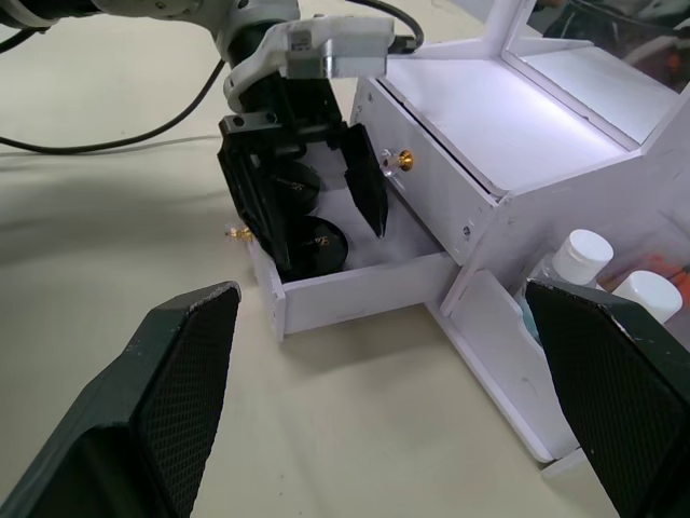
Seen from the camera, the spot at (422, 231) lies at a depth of 33.5 cm.
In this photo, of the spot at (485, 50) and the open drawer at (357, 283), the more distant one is the spot at (485, 50).
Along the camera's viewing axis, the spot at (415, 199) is 27.3 cm out.
